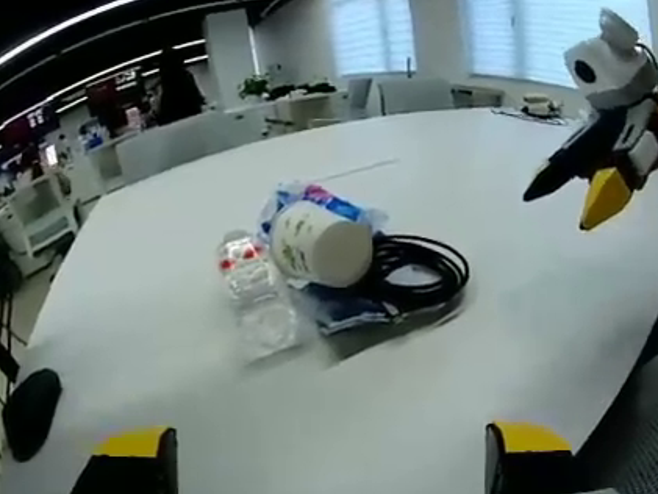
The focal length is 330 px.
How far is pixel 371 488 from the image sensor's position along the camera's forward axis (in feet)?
0.51

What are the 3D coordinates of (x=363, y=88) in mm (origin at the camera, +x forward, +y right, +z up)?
(2662, 295, 1402)

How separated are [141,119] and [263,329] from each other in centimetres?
341.8

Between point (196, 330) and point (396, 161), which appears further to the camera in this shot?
point (396, 161)

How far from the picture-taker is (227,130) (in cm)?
119.0

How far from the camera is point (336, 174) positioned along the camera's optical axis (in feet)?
2.14

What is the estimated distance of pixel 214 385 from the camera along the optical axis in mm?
238

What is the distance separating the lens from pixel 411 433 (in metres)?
0.18

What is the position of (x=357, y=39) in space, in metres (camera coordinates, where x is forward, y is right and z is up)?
(3.754, 0.360, 2.763)

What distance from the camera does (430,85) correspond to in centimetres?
162.9

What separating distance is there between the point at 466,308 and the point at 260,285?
0.18 m

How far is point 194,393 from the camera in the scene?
231 mm

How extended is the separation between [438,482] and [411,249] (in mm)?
235

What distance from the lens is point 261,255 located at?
296 millimetres

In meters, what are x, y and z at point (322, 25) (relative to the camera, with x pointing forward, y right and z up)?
(4.205, -0.099, 3.379)

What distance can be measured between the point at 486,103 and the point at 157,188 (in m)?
2.44

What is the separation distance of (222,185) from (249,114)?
2.76 m

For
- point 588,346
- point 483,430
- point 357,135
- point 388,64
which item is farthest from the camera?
point 388,64

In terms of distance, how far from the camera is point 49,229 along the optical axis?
1.81 meters

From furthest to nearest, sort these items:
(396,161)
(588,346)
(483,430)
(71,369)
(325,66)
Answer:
(325,66)
(396,161)
(71,369)
(588,346)
(483,430)

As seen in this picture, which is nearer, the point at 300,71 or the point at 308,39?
the point at 308,39

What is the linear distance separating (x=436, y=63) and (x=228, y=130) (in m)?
2.60

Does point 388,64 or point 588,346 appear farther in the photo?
point 388,64
